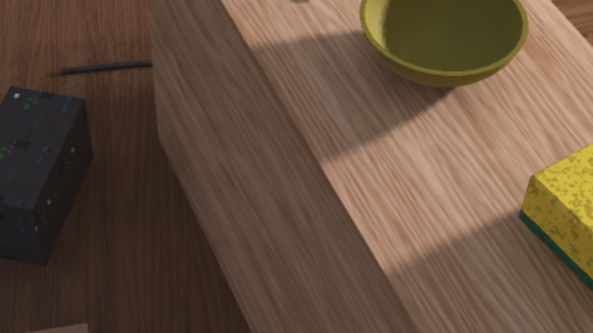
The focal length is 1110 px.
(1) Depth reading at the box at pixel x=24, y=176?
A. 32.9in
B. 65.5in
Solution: A
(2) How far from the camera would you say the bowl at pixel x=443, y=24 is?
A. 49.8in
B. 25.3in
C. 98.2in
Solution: B
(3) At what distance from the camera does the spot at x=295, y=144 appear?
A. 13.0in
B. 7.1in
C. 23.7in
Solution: C
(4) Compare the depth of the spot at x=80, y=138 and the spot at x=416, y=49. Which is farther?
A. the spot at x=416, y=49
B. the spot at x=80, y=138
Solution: B
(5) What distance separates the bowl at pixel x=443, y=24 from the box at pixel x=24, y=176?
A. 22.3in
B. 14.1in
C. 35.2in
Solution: B
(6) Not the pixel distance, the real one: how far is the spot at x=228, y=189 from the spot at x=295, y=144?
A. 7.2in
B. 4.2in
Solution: A
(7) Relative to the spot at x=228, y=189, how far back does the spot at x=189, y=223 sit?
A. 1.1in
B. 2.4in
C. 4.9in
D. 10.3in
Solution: C
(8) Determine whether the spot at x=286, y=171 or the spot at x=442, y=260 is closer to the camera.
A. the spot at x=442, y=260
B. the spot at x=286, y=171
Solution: A
